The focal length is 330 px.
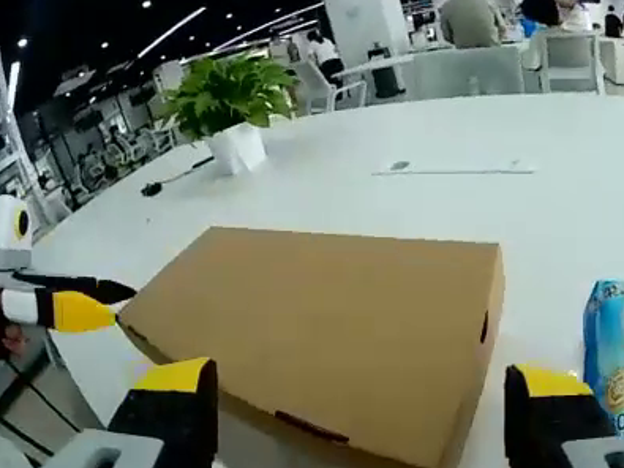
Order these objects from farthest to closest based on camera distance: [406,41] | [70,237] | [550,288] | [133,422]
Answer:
1. [406,41]
2. [70,237]
3. [550,288]
4. [133,422]

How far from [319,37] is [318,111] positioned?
3.861 metres

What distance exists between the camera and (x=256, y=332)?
20.5cm

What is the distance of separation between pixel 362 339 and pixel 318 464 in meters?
0.114

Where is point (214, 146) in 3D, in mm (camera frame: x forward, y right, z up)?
(846, -266, 231)

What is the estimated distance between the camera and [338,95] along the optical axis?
2.728 m

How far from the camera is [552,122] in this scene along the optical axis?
1.940 feet

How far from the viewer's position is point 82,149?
552.6cm

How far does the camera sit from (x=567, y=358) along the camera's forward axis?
19.1 cm

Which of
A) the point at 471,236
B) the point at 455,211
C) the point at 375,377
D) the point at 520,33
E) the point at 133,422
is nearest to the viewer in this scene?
the point at 133,422

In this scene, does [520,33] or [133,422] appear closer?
[133,422]

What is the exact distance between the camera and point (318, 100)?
273.4 cm

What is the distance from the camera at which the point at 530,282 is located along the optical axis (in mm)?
271

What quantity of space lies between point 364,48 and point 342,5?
87.7 cm

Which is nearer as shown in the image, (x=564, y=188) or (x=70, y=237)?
(x=564, y=188)

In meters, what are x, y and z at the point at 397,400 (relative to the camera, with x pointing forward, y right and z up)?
(0.136, 0.037, -0.077)

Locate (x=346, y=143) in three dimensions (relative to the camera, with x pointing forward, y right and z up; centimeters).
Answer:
(83.6, 8.8, 23.5)

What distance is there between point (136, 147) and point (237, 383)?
6.768 m

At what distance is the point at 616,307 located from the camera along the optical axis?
0.101 metres

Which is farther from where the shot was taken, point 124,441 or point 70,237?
point 70,237

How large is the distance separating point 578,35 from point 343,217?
2286 millimetres

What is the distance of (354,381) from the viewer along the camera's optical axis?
153 mm

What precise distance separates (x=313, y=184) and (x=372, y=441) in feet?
1.847
